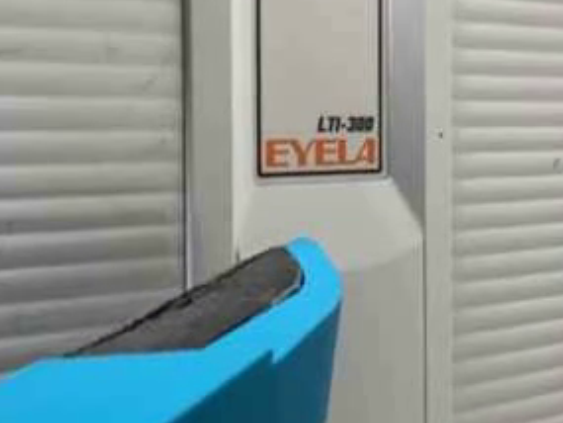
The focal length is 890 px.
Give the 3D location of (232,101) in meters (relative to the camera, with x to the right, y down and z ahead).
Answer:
(-0.009, -0.019, 0.157)

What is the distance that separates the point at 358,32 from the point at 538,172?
1.94 inches

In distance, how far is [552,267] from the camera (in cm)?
19.2

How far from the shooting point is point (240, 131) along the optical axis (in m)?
0.159

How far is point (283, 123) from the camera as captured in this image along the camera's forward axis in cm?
16.3

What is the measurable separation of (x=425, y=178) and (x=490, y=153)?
0.016 metres

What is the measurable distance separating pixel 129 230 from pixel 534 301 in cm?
8.8

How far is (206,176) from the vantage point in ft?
0.511

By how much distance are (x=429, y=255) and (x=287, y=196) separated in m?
0.032

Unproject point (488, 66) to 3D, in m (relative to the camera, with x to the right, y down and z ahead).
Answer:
(0.041, -0.029, 0.181)

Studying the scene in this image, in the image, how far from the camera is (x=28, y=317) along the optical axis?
0.144m

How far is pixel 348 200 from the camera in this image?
0.170m

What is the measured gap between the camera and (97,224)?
147 mm

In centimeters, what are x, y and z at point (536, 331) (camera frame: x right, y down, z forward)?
(5.1, 2.4, 19.1)

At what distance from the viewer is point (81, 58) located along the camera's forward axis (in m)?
0.142

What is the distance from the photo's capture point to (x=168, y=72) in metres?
0.150

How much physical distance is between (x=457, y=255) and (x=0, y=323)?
0.293 ft
